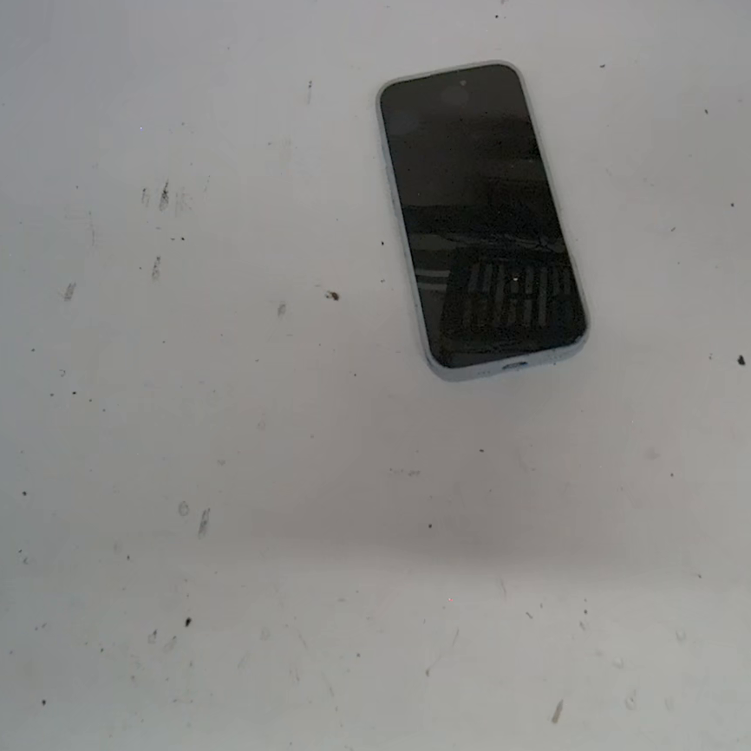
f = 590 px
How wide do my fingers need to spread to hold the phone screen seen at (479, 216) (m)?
0.071m
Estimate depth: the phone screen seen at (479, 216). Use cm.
26.7cm
